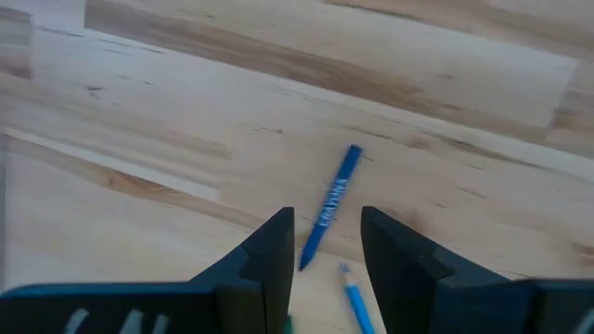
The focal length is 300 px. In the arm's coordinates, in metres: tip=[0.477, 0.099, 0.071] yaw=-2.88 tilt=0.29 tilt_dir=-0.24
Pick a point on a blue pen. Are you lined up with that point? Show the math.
Blue pen: at (327, 213)
Spot straight below the gripper: (351, 174)
Offset right in the image ≈ -0.014 m
Offset up in the image ≈ -0.025 m
Image right, in the arm's axes = (cos(yaw), sin(yaw)) = (cos(-2.88), sin(-2.88)) = (-0.966, -0.259)
Image up, in the arm's axes = (-sin(yaw), cos(yaw)) = (0.259, -0.966)
Move = offset right * image right + offset up * image up = -0.014 * (-0.966, -0.259) + (-0.025) * (0.259, -0.966) = (0.007, 0.028) m
Target = tip + move = (0.477, 0.099) + (0.007, 0.028) = (0.484, 0.127) m
Distance to move = sqrt(0.007^2 + 0.028^2) = 0.029 m
Lined up (within 0.02 m)? 0.029 >= 0.02, so no
